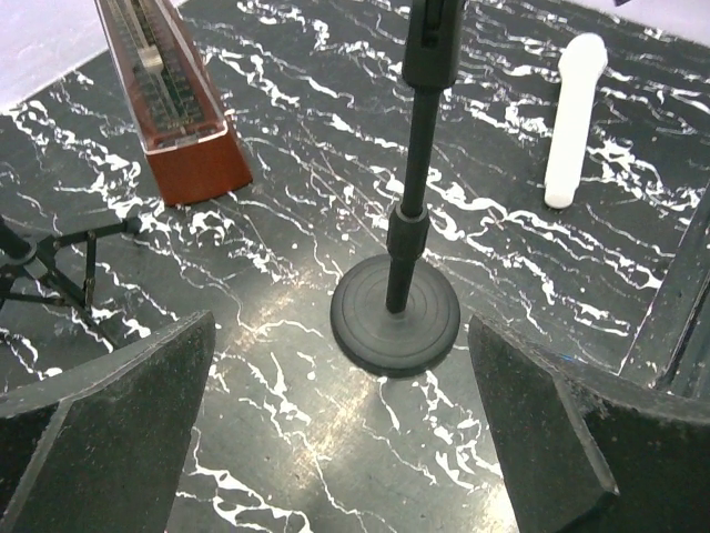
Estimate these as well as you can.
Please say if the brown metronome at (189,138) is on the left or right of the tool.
Left!
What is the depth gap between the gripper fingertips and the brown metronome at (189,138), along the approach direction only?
Estimated 26.3 centimeters.
